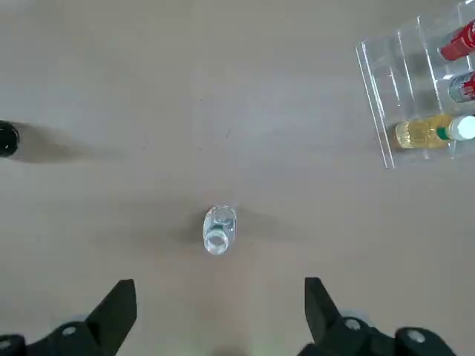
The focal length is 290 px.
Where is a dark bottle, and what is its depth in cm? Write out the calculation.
Location: (9, 133)
Edge pixels: (10, 123), (10, 155)
Apparent size = 155 - 123 = 32 px
Actual size ~ 7.3 cm
Distance = focal length * actual size / apparent size = 290 * 7.3 / 32 = 66.2 cm
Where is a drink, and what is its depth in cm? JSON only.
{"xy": [220, 219], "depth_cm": 56.8}
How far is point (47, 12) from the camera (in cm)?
64.4
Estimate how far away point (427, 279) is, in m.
0.691
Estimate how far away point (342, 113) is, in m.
0.657
